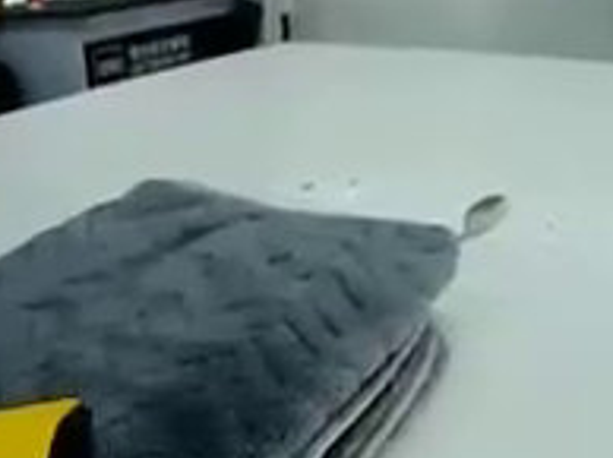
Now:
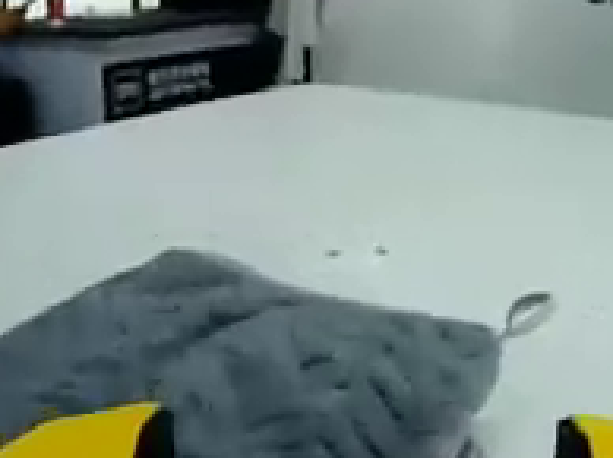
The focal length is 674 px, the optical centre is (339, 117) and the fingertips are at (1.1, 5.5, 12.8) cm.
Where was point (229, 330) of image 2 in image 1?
[201, 240]
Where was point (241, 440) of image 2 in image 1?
[211, 323]
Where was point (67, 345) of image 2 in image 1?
[55, 265]
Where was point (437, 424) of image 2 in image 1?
[394, 307]
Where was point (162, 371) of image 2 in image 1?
[140, 277]
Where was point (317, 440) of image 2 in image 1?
[281, 321]
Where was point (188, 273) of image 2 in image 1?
[163, 199]
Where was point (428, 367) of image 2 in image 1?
[386, 260]
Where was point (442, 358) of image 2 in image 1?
[399, 252]
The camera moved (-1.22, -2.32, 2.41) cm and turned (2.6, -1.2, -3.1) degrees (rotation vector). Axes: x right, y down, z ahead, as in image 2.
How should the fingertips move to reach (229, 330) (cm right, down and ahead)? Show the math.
Same point in image 1: (201, 240)
Lens distortion: too large to triangulate
Depth ≈ 25.9 cm
Right of the camera ≈ -4.4 cm
Down from the camera ≈ 8.5 cm
From the fingertips = (right, down, depth) - fingertips = (-4.4, 8.5, 25.9) - (1.1, 5.5, 12.8) = (-5.5, 3.0, 13.1) cm
Would closing now pinch that exact spot? no
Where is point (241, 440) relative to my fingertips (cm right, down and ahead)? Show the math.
Same point in image 1: (211, 323)
Lens distortion: too large to triangulate
Depth ≈ 19.1 cm
Right of the camera ≈ -3.0 cm
Down from the camera ≈ 10.0 cm
From the fingertips = (right, down, depth) - fingertips = (-3.0, 10.0, 19.1) - (1.1, 5.5, 12.8) = (-4.1, 4.5, 6.3) cm
Would closing now pinch that exact spot? no
